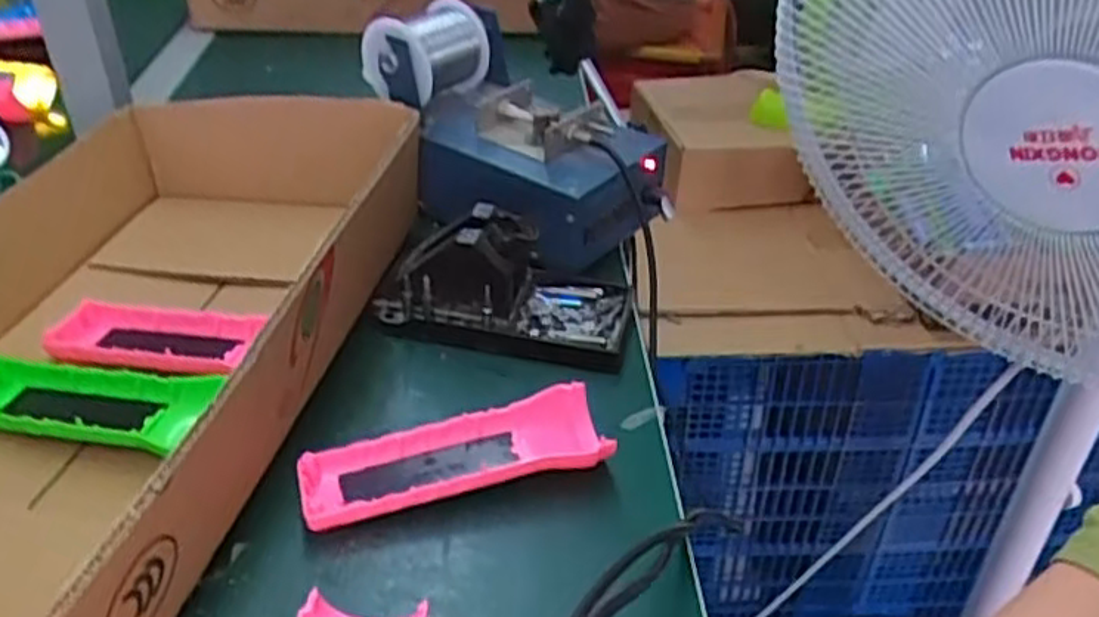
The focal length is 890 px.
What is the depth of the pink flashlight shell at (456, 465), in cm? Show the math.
Opposite edges: (301, 514), (616, 440)
Real span ≈ 16.6 cm
Apparent span = √((616 - 301)² + (514 - 440)²) = 324 px
Depth = focal length × real span / apparent span = 890 × 16.6 / 324 = 45.6 cm
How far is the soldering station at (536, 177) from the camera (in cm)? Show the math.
Opposite edges: (422, 112), (659, 212)
Real span ≈ 18.6 cm
Apparent span = √((659 - 422)² + (212 - 112)²) = 257 px
Depth = focal length × real span / apparent span = 890 × 18.6 / 257 = 64.4 cm
